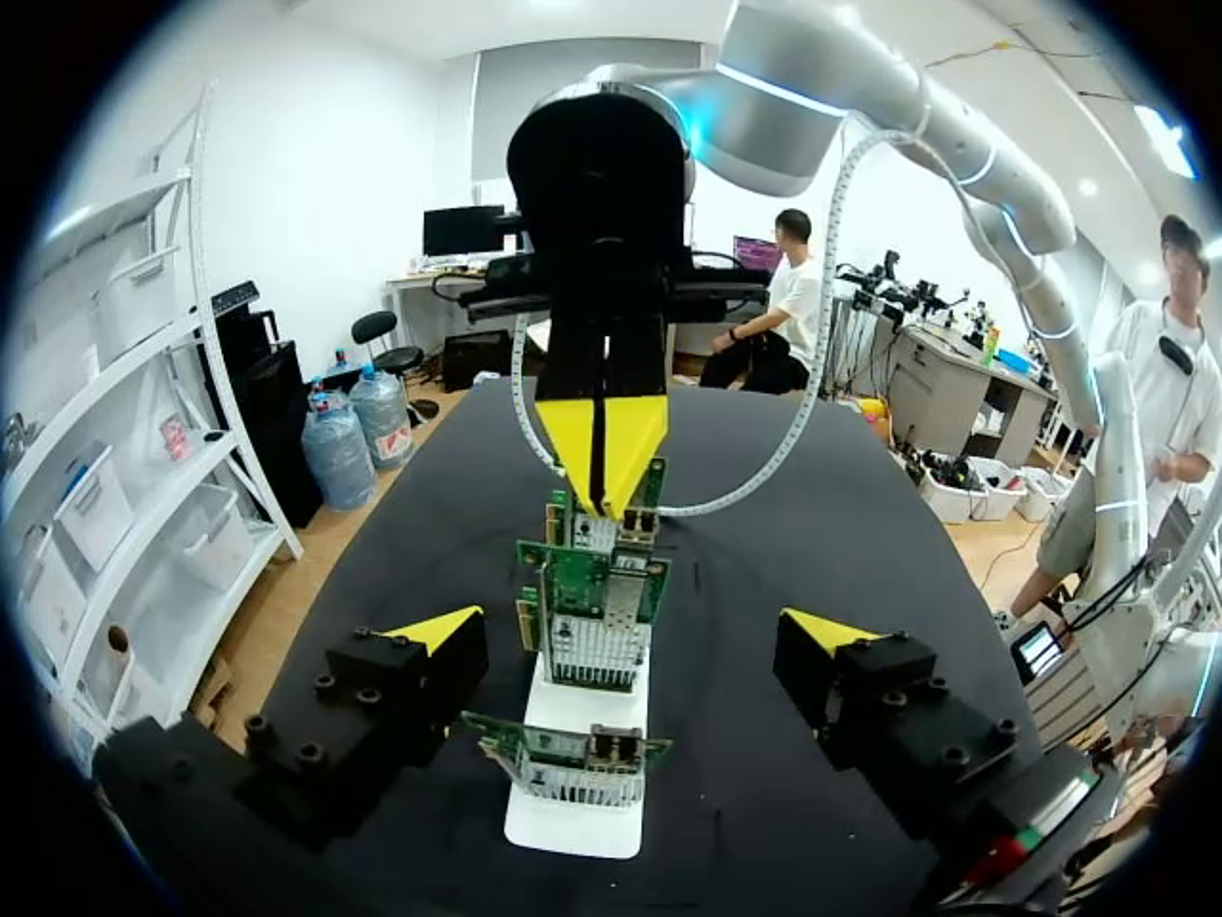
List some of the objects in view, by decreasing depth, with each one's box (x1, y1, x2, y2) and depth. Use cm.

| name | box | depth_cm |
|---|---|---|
| white desk | [386, 275, 514, 357] | 269.2 |
| black computer monitor | [422, 206, 506, 258] | 231.2 |
| black computer monitor | [733, 237, 783, 271] | 227.5 |
| black office chair | [351, 311, 439, 426] | 180.6 |
| white storage bin | [918, 470, 987, 523] | 143.7 |
| white desk | [871, 323, 1056, 468] | 143.2 |
| green circuit board | [517, 543, 670, 625] | 16.9 |

